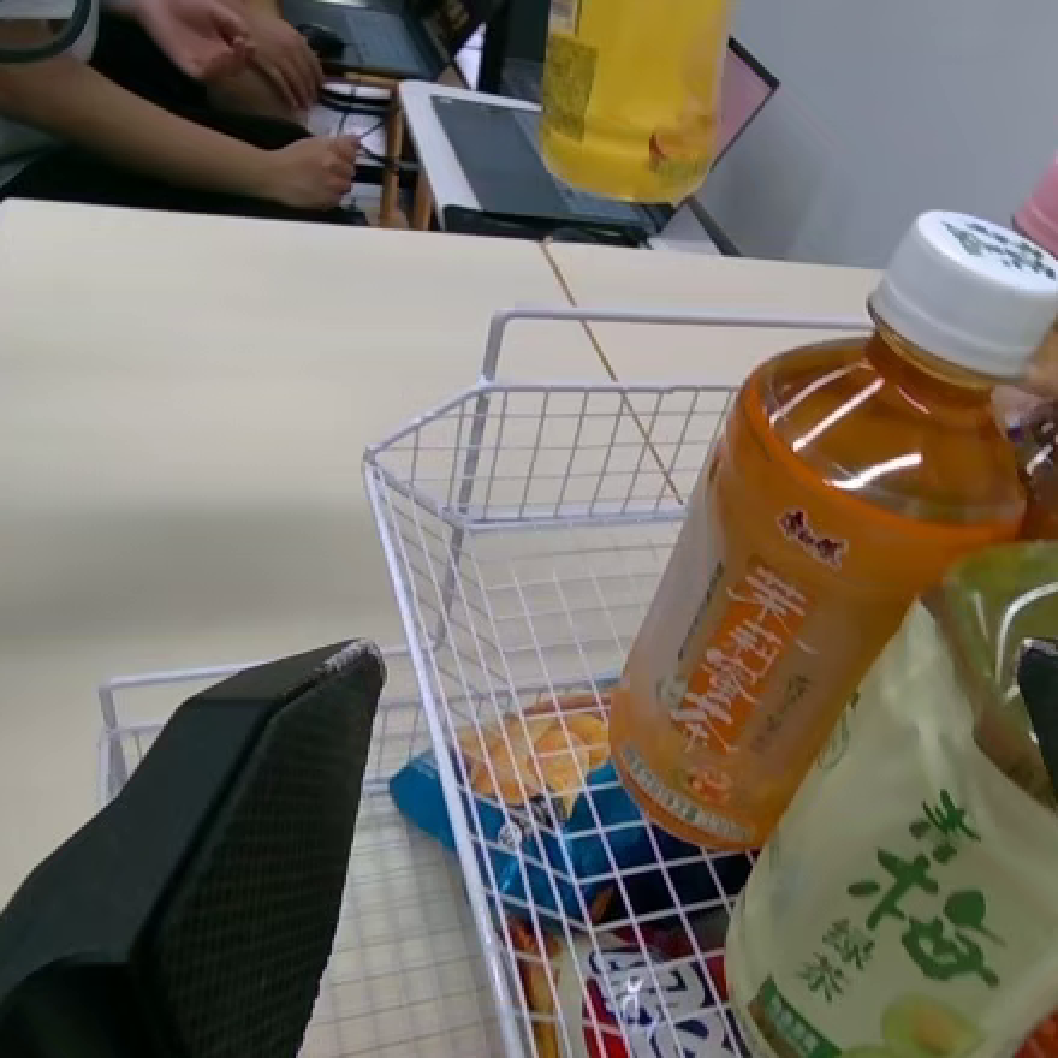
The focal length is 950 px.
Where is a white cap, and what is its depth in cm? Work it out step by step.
Location: (970, 289)
Endpoints: (895, 252), (1048, 333)
Apparent size = √((1048 - 895)² + (333 - 252)²) = 173 px
Actual size ≈ 3.3 cm
Distance from the camera = focal length · actual size / apparent size = 950 · 3.3 / 173 = 18.1 cm
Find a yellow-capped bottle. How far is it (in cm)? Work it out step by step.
Location: (633, 66)
Endpoints: (545, 94), (716, 103)
Apparent size = √((716 - 545)² + (103 - 94)²) = 171 px
Actual size ≈ 6.2 cm
Distance from the camera = focal length · actual size / apparent size = 950 · 6.2 / 171 = 34.4 cm
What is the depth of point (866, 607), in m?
0.197
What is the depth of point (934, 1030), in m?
0.179
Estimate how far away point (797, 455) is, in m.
0.189
